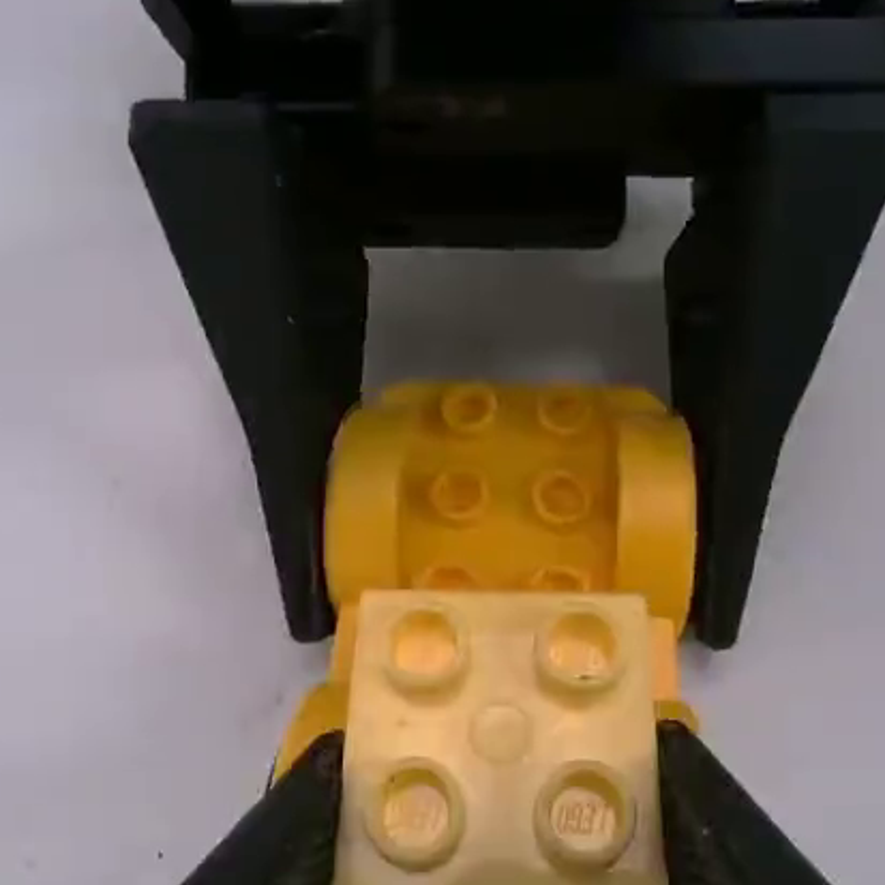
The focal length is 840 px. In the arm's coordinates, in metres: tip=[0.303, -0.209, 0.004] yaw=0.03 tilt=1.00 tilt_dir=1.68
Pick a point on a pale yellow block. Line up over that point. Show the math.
Pale yellow block: at (500, 806)
Going straight down, the gripper lands at: (502, 772)
Gap right in the image: about 0.001 m
Gap up in the image: about -0.005 m
Image right, in the arm's axes = (cos(yaw), sin(yaw)) = (cos(0.03), sin(0.03)) = (1.000, 0.030)
Image up, in the arm's axes = (-sin(yaw), cos(yaw)) = (-0.030, 1.000)
Move = gap right * image right + gap up * image up = 0.001 * (1.000, 0.030) + (-0.005) * (-0.030, 1.000) = (0.001, -0.005) m
Goal = tip + move = (0.303, -0.209) + (0.001, -0.005) = (0.304, -0.214) m
Length of the move = sqrt(0.001^2 + (-0.005)^2) = 0.005 m
Lined up before moving (within 0.02 m)? 0.005 < 0.02, so yes
